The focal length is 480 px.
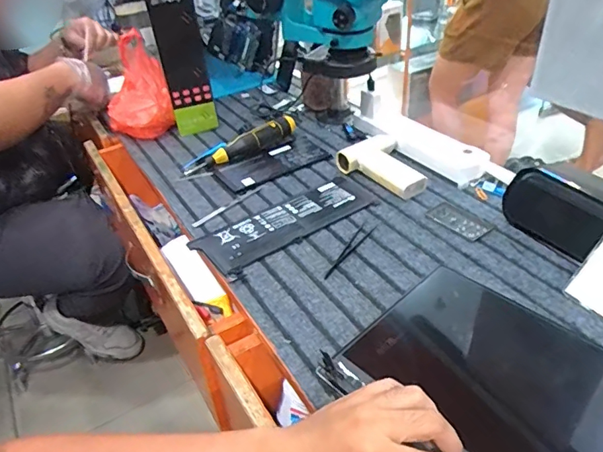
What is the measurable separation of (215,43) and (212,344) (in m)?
1.086

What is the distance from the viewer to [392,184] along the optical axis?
73.1 cm

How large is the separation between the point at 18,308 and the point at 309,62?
1294mm

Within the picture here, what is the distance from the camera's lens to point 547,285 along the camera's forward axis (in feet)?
1.833

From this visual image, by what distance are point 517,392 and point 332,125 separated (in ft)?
2.046

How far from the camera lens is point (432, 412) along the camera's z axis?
0.362m

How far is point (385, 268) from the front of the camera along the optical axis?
1.957ft

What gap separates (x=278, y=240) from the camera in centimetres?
64.7

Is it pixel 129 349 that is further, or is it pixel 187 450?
pixel 129 349

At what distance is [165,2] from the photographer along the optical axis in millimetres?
805

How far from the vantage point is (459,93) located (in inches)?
71.53

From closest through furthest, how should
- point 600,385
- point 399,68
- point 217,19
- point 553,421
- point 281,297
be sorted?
point 281,297, point 600,385, point 553,421, point 217,19, point 399,68

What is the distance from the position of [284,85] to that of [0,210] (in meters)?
0.711

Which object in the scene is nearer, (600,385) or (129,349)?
(600,385)

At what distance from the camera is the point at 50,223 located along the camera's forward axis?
1.049 meters

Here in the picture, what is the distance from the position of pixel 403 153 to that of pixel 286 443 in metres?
0.559

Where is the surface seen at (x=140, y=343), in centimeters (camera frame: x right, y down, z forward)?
(-50.6, 37.0, 148.2)

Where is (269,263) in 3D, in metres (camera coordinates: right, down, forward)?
(-0.041, 0.048, 0.613)

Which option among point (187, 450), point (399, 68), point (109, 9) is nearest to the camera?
point (187, 450)

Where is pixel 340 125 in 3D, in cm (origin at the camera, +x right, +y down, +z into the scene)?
(7.6, -19.4, 93.0)

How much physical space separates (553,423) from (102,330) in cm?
117.5

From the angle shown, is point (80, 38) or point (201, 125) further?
point (80, 38)

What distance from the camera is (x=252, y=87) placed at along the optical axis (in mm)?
1156
